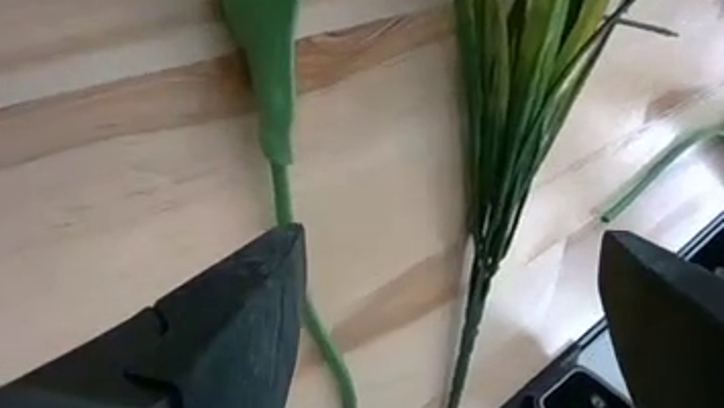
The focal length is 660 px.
Which is at less depth: point [7, 15] or point [506, 182]?
a. point [506, 182] b. point [7, 15]
Answer: b. point [7, 15]
Is the distance from the camera to point [470, 282] smaller than the distance from the camera to point [476, 380]?
a. Yes b. No
Answer: a. Yes
If I'm looking through this camera, how far away is point [359, 366]?
a. 13.7cm b. 24.4cm
Answer: b. 24.4cm
What is the true 3D distance from point [7, 15] to point [29, 72], in cm?
Answer: 1.1cm
How far into the scene is point [29, 72], counting from the camera?
a. 25.4cm b. 12.2cm
Answer: b. 12.2cm
Tell me the distance from the viewpoint to point [282, 141].
a. 7.8cm b. 16.4cm c. 34.5cm
Answer: b. 16.4cm
How far is it from point [506, 182] over to point [282, 141]?
a. 40.1cm b. 5.0cm c. 20.0cm d. 10.0cm
Answer: d. 10.0cm
